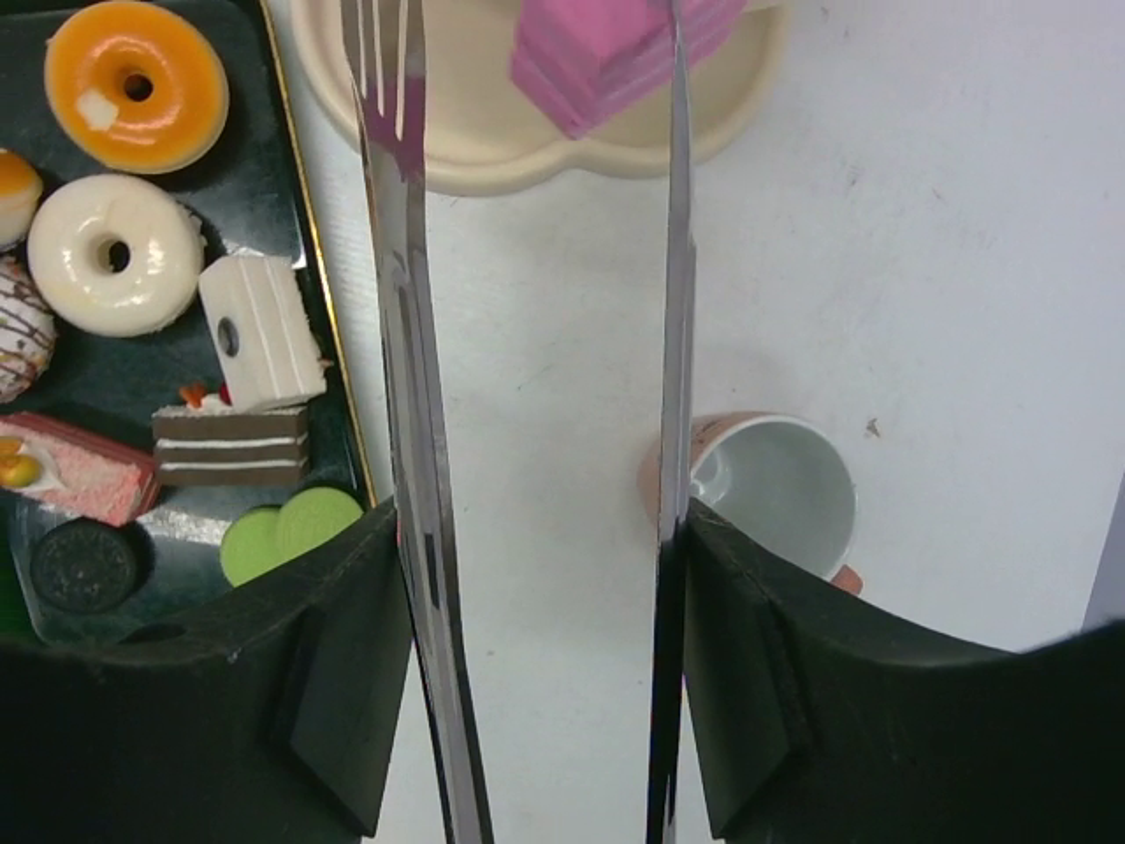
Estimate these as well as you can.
### In a left-to-right scan of the image, is the chocolate cake slice near (213, 443) met before or after the midpoint?
before

### If this photo were cropped to just its right half, would most of the dark round cookie near (83, 563) survive the crop?
no

### Is the right half of the image free of the pink cake slice near (108, 479)?
yes

### If this image loads line by line from the bottom up, which of the pink cake slice near (108, 479) or the cream donut near (115, 250) appears on screen first?
the pink cake slice

